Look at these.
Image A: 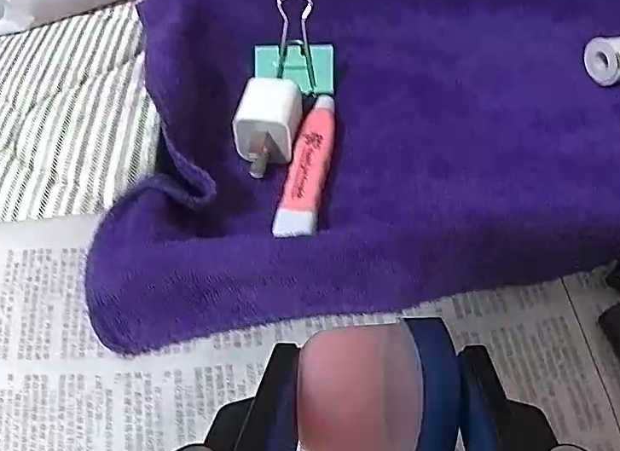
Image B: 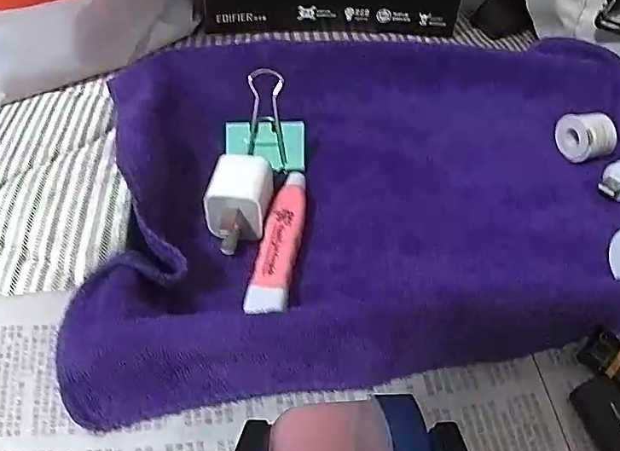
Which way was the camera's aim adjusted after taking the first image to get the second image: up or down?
Up
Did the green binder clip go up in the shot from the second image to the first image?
Yes
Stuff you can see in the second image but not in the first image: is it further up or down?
Up
